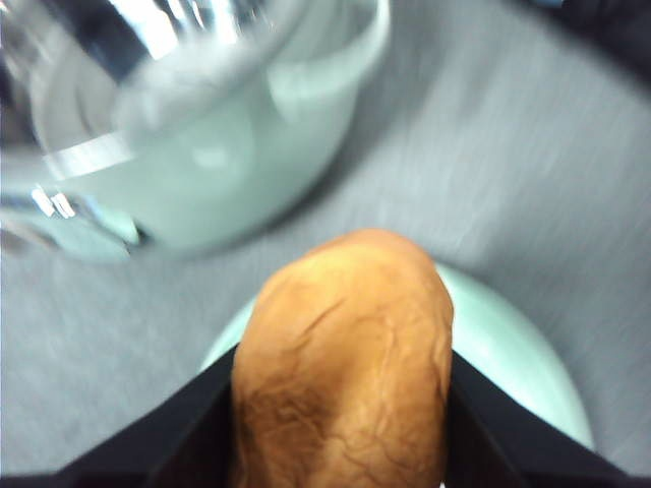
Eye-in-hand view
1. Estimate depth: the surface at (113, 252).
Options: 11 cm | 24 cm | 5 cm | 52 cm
24 cm
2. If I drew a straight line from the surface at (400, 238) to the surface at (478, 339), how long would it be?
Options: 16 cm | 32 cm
16 cm
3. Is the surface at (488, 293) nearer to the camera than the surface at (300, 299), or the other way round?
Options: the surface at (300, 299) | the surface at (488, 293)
the surface at (300, 299)
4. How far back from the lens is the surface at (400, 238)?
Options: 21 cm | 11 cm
11 cm
